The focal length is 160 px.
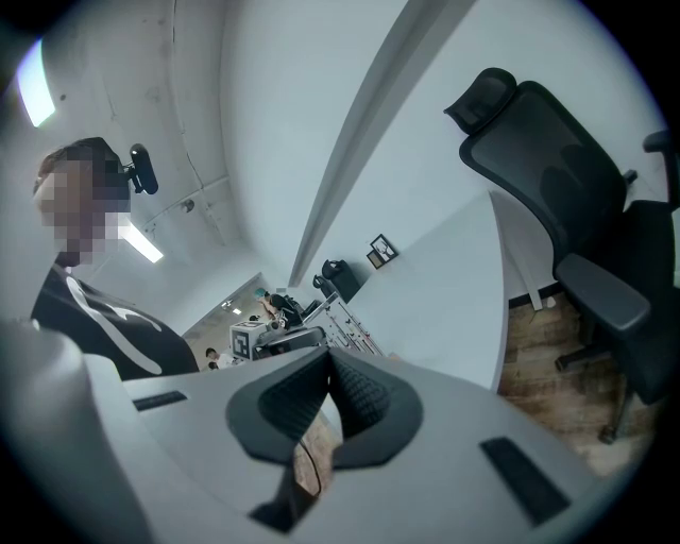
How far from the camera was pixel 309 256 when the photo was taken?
2.032 m

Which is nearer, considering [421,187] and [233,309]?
[421,187]

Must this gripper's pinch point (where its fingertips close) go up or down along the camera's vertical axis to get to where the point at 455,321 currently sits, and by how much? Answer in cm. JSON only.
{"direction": "down", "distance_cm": 3.8}

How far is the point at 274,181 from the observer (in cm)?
127.8

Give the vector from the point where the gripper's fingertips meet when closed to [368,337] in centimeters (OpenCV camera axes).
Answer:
(5.8, 5.6, 14.3)

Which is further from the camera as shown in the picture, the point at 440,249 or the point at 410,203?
the point at 410,203

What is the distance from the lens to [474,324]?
0.659 feet

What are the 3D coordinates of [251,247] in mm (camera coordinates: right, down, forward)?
(-1834, -507, 3183)

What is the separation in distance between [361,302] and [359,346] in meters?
0.638

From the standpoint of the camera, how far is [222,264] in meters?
2.895

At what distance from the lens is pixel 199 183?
1.508 m

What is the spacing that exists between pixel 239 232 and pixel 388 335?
11.854ft

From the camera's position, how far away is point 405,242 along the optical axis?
3.337 ft

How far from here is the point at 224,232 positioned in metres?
2.716

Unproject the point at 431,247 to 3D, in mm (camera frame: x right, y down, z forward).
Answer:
(422, -106, 654)

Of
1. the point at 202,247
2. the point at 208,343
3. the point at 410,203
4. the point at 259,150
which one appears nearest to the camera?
the point at 410,203

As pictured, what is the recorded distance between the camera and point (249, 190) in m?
1.696

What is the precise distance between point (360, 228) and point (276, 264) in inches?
77.22

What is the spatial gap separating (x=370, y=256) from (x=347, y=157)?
744 millimetres

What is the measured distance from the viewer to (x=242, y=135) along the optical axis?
111.6cm

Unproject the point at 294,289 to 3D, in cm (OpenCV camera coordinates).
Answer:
(-85.3, 37.9, 316.9)

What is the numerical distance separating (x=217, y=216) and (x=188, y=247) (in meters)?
0.877

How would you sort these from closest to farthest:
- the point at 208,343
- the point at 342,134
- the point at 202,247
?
the point at 342,134, the point at 202,247, the point at 208,343

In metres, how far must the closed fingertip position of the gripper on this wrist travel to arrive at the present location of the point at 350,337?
0.162

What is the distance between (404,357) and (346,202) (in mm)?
1085

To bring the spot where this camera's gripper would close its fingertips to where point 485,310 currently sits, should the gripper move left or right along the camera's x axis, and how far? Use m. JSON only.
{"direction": "right", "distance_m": 0.244}
